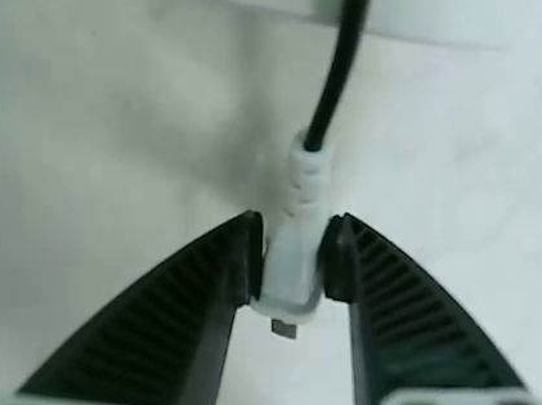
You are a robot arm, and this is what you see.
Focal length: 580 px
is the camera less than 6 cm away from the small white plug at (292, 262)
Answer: No
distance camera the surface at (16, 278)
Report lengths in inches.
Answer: It's about 5.8 in away.
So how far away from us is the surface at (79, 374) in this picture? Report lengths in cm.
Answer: 8.8 cm from the camera.
